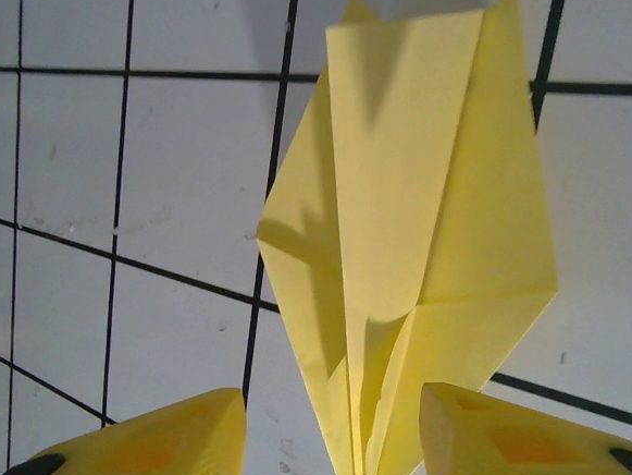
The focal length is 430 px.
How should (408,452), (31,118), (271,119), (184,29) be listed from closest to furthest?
(408,452) < (271,119) < (184,29) < (31,118)

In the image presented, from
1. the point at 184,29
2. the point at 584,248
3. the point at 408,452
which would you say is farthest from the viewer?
the point at 184,29

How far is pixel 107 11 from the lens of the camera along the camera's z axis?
0.234 meters

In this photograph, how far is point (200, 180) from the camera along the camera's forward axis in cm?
21.0

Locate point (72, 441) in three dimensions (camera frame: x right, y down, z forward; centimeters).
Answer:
(-4.0, 3.3, 6.9)

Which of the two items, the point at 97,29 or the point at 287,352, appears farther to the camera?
the point at 97,29

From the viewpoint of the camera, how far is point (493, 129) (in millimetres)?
147

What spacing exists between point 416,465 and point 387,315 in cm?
6.0

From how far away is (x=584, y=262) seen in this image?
13.7 centimetres

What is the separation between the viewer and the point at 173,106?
215 mm

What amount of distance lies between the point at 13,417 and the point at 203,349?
19.9 centimetres

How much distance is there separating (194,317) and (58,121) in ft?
0.493

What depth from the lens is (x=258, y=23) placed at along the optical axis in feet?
0.621

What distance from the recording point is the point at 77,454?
0.212 feet

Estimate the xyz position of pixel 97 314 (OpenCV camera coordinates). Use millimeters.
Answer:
(-129, 45, 253)

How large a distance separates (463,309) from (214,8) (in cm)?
17.2

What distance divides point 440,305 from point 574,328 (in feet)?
0.144

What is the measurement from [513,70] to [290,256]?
0.098 m

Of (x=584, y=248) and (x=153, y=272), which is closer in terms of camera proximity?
(x=584, y=248)

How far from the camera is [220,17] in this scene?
0.199m

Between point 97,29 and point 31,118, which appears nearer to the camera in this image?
point 97,29

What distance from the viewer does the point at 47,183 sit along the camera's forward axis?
0.881 ft

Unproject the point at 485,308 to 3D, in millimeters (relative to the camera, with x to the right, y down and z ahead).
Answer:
(59, 25, 148)
